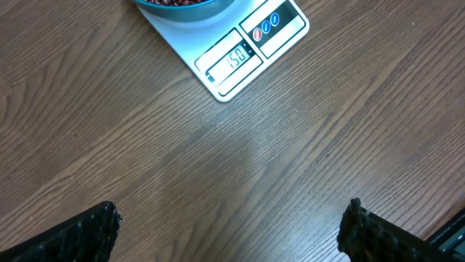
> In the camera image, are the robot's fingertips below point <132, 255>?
No.
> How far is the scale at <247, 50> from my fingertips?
About 238mm.
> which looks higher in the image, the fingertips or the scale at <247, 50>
The scale at <247, 50>.
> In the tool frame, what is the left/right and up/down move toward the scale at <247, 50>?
Right 17mm, up 34mm.
